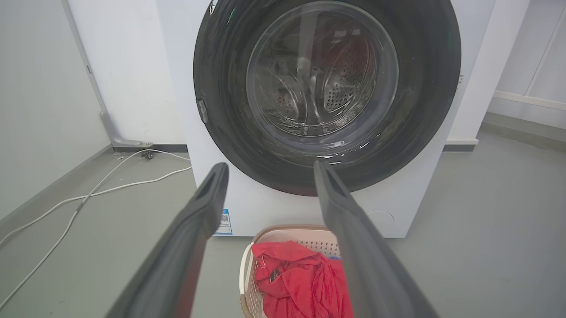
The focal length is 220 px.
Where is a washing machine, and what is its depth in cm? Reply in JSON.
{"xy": [315, 81], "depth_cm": 47.0}
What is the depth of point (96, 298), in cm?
53.5
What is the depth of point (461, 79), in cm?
41.7
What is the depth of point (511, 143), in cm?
122.3
